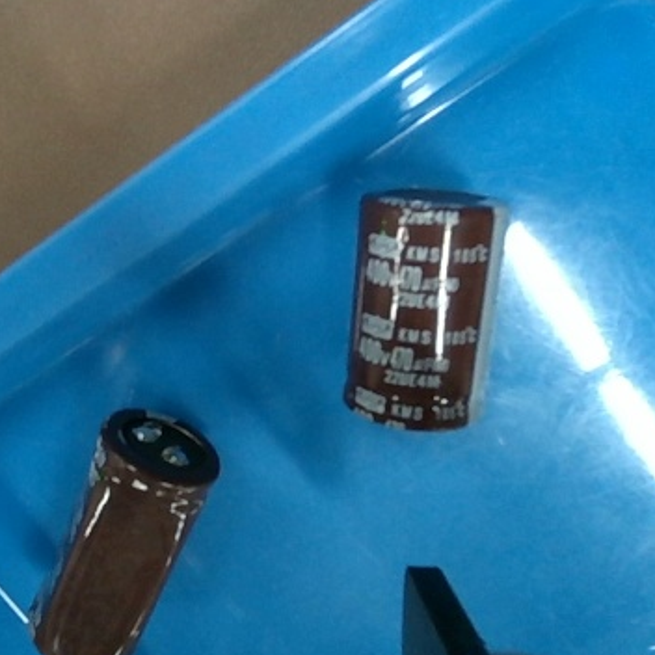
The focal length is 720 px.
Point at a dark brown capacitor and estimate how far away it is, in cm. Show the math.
Pixel: (153, 469)
Edges: (75, 522), (169, 567)
Size in the image = √((169 - 75)² + (567 - 522)²) = 104 px
Real size ≈ 2.4 cm
Depth = focal length · real size / size in the image = 720 · 2.4 / 104 = 16.6 cm
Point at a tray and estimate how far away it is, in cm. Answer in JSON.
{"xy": [605, 64], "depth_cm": 14.7}
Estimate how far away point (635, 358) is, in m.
0.17
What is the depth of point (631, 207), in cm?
15.6
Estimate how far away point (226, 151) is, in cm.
13.1
